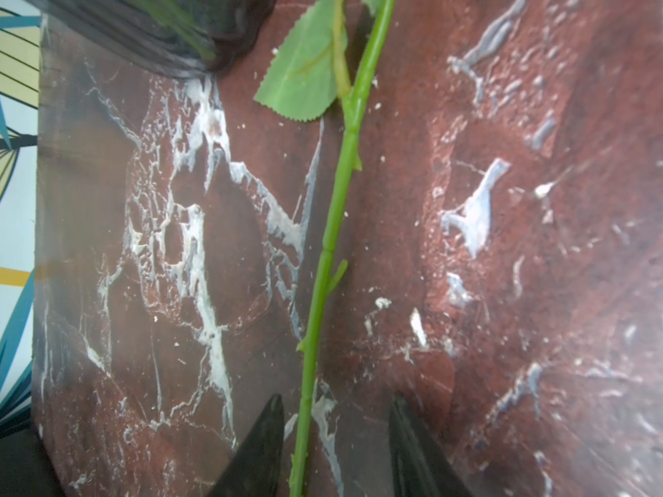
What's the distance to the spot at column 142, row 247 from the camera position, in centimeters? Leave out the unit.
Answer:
18.5
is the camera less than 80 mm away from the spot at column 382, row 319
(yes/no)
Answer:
No
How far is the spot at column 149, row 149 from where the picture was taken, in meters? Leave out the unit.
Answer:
0.173
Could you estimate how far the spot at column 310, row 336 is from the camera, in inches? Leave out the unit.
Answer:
4.2
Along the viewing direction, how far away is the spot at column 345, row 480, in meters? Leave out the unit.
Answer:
0.111
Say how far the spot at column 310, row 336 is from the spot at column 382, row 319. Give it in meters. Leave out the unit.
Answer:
0.028
